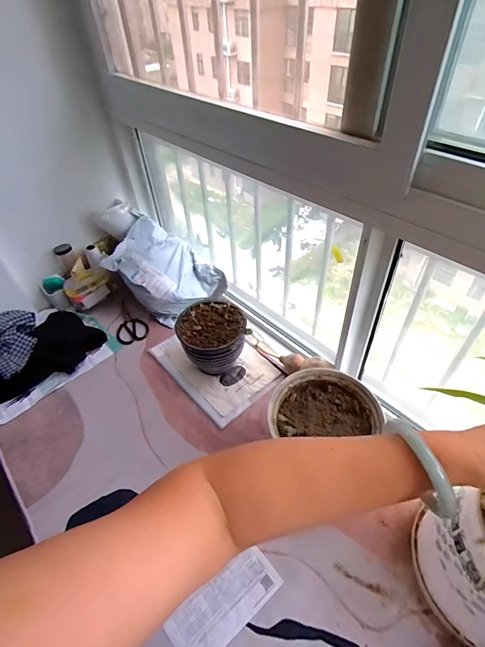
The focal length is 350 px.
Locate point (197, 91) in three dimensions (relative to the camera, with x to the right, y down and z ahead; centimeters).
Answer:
(-11.7, -60.9, 92.4)

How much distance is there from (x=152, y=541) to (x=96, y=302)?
1039mm

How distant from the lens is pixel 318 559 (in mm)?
686

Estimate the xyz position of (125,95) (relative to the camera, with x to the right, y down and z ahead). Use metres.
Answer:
(-0.332, -0.648, 0.999)

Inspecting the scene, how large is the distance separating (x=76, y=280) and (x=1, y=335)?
0.259m

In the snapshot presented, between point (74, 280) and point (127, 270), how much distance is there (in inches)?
7.23

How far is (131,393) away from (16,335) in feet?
1.261

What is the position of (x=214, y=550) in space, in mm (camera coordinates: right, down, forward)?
(-22, 175, 272)

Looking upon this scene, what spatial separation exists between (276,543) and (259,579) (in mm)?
69

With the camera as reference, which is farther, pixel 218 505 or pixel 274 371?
pixel 274 371

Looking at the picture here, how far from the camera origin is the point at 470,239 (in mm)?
539

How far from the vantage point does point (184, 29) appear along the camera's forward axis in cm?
84.5

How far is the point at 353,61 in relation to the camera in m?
0.473

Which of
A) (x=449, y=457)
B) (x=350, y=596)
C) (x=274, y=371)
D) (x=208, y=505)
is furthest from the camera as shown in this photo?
(x=274, y=371)

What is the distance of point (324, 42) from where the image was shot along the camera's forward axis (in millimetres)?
666

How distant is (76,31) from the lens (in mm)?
849

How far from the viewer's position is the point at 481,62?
441 millimetres

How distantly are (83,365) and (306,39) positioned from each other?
95.9cm

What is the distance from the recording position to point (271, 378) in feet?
3.187

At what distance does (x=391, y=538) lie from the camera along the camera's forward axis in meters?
0.704

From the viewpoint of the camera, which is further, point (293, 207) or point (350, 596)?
point (293, 207)

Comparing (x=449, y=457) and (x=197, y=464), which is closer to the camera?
(x=449, y=457)

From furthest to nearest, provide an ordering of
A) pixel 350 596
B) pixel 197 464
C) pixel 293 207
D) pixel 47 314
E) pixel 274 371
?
1. pixel 47 314
2. pixel 274 371
3. pixel 293 207
4. pixel 350 596
5. pixel 197 464
